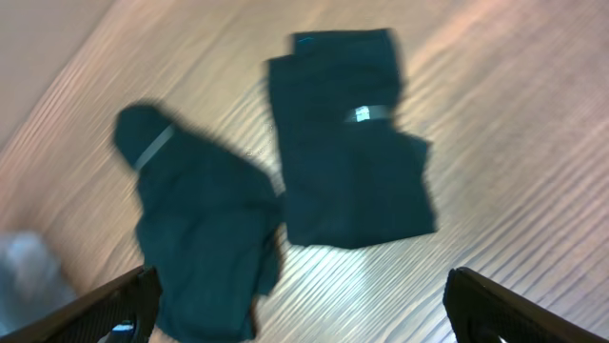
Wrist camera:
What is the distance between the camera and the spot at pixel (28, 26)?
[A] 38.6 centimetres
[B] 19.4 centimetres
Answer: [A] 38.6 centimetres
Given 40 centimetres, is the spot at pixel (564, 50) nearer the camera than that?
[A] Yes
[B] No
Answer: [A] Yes
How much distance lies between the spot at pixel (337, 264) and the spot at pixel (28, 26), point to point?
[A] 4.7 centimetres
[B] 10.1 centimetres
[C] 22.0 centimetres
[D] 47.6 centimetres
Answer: [D] 47.6 centimetres
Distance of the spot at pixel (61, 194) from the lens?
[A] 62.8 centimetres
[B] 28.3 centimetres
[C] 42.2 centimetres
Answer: [C] 42.2 centimetres
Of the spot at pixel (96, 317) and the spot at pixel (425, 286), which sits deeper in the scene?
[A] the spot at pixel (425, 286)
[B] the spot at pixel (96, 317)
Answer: [A] the spot at pixel (425, 286)
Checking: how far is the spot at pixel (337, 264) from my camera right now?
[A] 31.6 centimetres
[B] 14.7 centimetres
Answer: [A] 31.6 centimetres
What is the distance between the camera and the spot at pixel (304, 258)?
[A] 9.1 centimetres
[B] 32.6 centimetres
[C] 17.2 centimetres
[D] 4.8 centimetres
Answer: [B] 32.6 centimetres
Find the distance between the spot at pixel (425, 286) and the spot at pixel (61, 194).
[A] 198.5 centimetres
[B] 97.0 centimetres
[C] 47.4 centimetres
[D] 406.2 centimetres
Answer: [C] 47.4 centimetres
